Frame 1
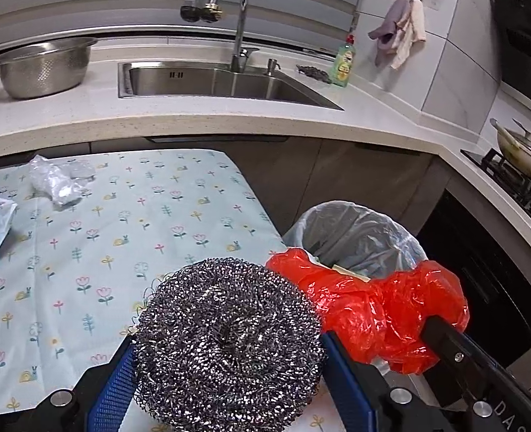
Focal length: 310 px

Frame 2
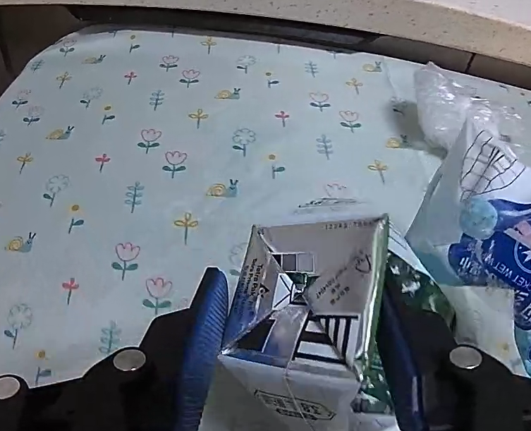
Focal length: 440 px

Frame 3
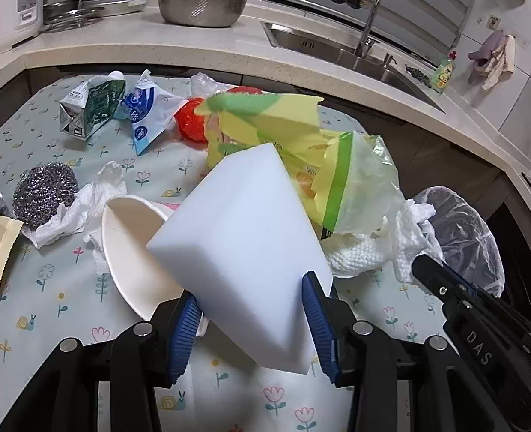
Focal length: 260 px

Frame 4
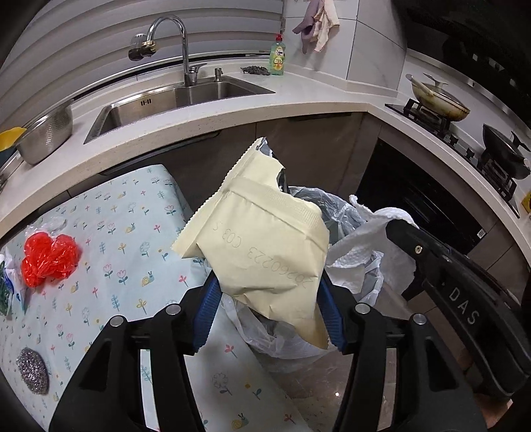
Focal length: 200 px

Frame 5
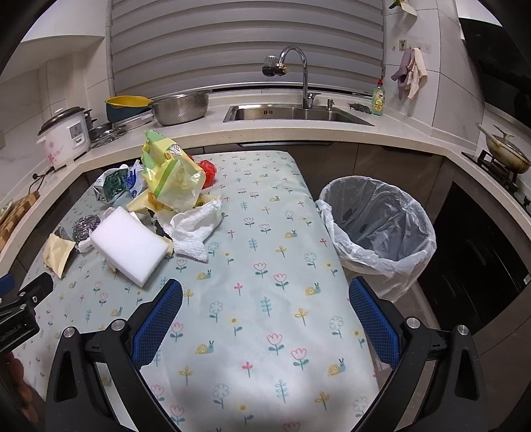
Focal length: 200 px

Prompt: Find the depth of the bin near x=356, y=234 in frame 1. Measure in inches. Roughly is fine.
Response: 21 inches

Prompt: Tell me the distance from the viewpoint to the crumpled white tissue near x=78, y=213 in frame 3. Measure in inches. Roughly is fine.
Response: 8 inches

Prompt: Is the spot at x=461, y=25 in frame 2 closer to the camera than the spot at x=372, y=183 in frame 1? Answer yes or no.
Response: Yes

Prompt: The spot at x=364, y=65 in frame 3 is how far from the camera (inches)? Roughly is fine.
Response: 33 inches

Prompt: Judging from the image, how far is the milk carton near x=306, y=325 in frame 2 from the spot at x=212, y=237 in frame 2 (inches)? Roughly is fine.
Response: 6 inches

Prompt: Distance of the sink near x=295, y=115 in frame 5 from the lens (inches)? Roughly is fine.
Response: 38 inches

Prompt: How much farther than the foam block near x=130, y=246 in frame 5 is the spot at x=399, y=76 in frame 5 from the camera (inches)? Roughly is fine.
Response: 19 inches

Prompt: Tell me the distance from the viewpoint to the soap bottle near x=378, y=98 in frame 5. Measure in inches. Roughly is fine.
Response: 34 inches

